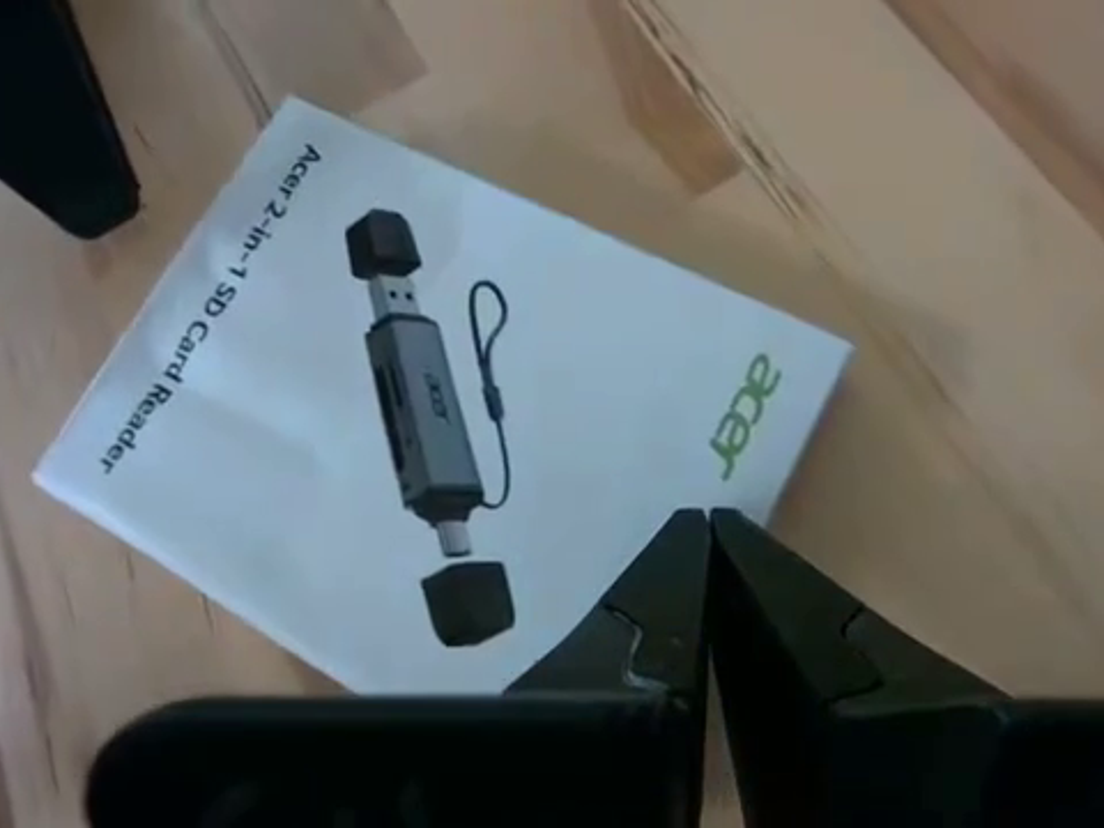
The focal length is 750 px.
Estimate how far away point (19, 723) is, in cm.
13.6
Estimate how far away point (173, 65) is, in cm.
17.8
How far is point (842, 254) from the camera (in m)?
0.14
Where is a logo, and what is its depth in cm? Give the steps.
Position in the image: (748, 405)
Edge pixels: (721, 458), (770, 361)
Size in pixels = √((770 - 721)² + (458 - 361)²) = 109 px
Real size ≈ 1.7 cm
Depth = focal length · real size / size in pixels = 750 · 1.7 / 109 = 11.7 cm
